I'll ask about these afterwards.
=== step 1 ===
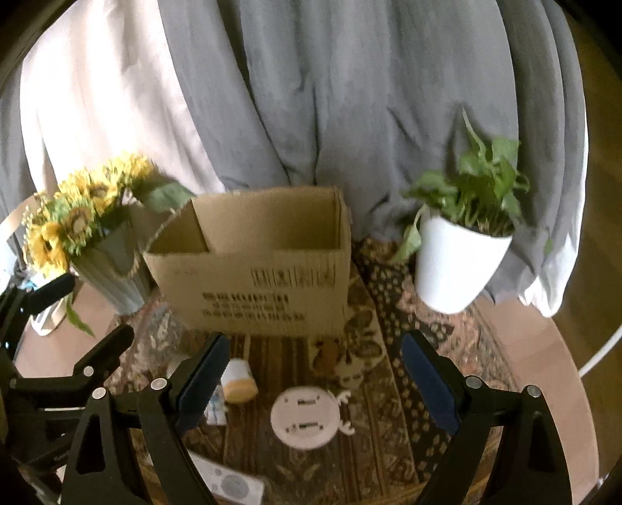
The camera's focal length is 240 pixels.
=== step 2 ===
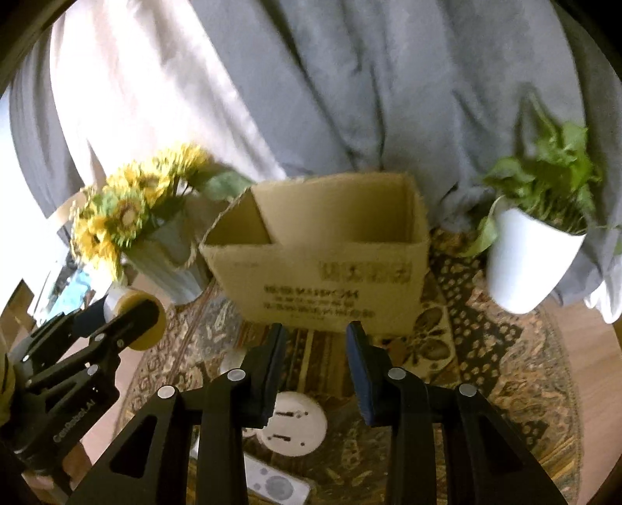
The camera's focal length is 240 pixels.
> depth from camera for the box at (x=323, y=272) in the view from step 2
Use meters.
0.220 meters.
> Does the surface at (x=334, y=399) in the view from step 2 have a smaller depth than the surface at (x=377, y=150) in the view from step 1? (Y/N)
Y.
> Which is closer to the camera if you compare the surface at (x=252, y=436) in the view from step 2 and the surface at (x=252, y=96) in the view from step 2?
The surface at (x=252, y=436) in the view from step 2.
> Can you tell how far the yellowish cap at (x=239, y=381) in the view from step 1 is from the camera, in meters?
0.229 meters.
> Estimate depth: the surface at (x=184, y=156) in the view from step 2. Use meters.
0.279 meters.
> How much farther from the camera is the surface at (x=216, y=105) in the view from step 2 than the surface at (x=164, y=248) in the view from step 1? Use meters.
0.050 meters.
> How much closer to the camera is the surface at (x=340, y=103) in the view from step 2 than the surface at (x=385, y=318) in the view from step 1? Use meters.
0.065 meters.
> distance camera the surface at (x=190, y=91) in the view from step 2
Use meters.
0.268 meters.
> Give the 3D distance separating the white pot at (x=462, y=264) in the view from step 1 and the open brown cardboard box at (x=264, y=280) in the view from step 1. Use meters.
0.237 meters.
